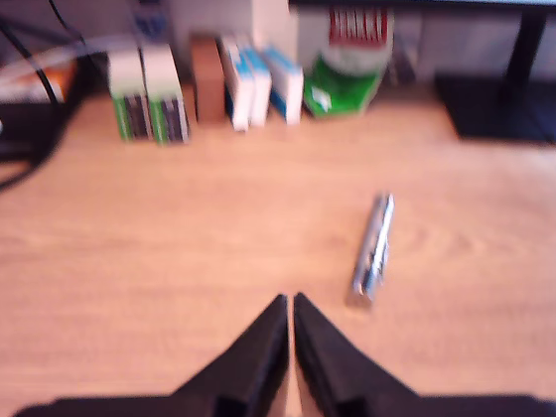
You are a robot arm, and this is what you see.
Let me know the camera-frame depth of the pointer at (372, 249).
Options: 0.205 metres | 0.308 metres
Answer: 0.308 metres
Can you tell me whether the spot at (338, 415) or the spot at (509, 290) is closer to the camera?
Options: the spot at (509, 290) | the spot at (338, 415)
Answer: the spot at (338, 415)
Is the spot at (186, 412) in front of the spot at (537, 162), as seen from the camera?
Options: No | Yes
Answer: Yes
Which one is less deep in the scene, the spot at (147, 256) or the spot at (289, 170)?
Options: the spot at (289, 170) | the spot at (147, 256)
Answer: the spot at (147, 256)
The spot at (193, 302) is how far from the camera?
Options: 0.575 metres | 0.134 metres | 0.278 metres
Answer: 0.278 metres
